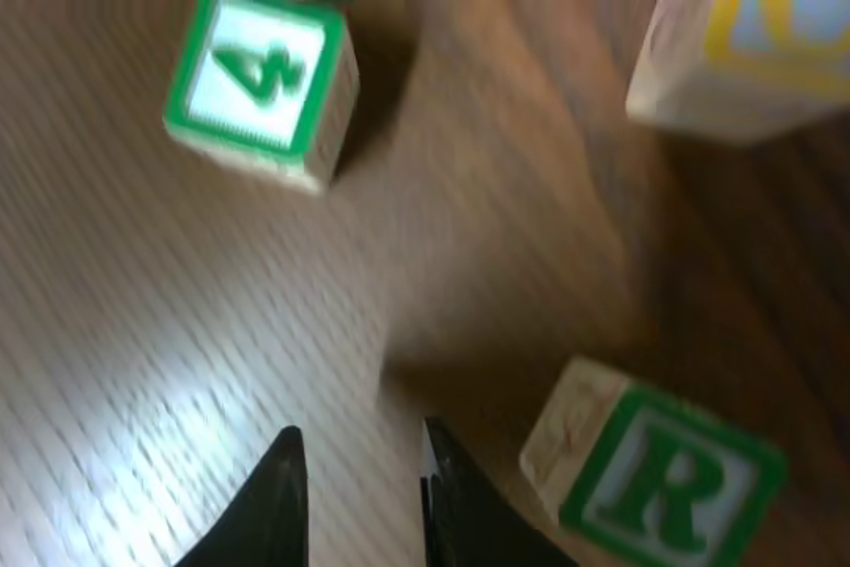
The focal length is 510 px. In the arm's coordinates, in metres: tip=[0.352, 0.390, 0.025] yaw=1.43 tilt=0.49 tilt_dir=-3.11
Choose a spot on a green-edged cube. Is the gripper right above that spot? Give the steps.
Green-edged cube: at (654, 478)
Spot straight below the gripper: (360, 429)
Gap right in the picture ≈ 0.054 m
Gap up in the picture ≈ 0.001 m
Picture right, in the arm's axes = (cos(yaw), sin(yaw)) = (cos(1.43), sin(1.43)) = (0.140, 0.990)
Picture up, in the arm's axes = (-sin(yaw), cos(yaw)) = (-0.990, 0.140)
Move = gap right × picture right + gap up × picture up = 0.054 × (0.140, 0.990) + 0.001 × (-0.990, 0.140) = (0.007, 0.054) m
New position = tip + move = (0.352, 0.390) + (0.007, 0.054) = (0.359, 0.444) m
Distance to move = √(0.007² + 0.054²) = 0.054 m
Lined up (within 0.02 m)? 0.054 ≥ 0.02, so no
